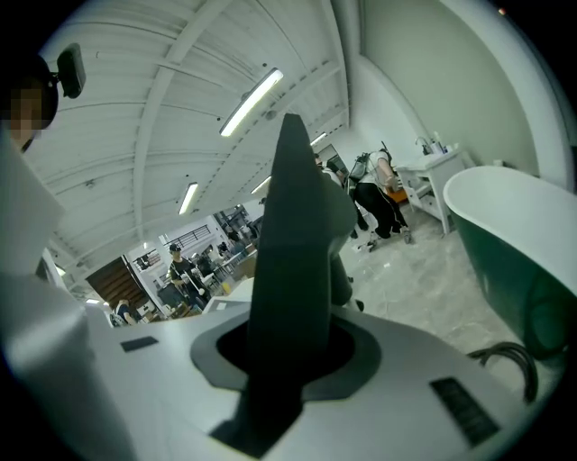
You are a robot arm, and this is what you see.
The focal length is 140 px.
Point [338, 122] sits 3612 millimeters from the camera.
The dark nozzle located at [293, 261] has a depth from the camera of 80 millimeters.
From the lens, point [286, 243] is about 81 millimeters away.
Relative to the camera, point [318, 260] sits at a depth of 80 millimeters.
